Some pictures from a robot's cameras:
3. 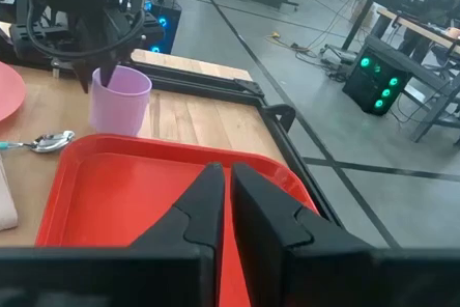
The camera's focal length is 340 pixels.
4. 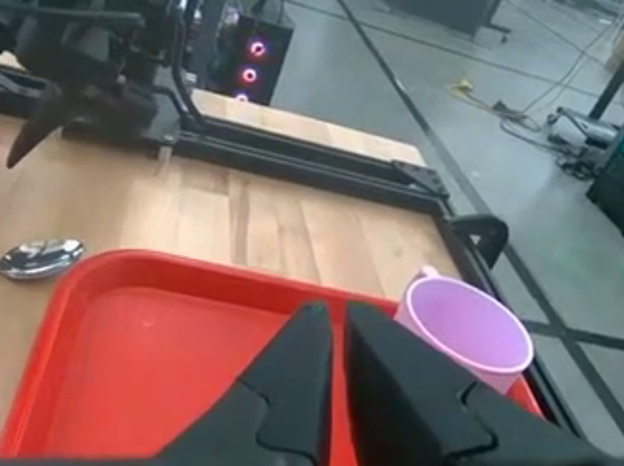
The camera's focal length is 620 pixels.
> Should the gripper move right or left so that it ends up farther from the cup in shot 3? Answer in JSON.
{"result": "right"}
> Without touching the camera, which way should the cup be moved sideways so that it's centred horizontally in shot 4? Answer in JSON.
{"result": "left"}
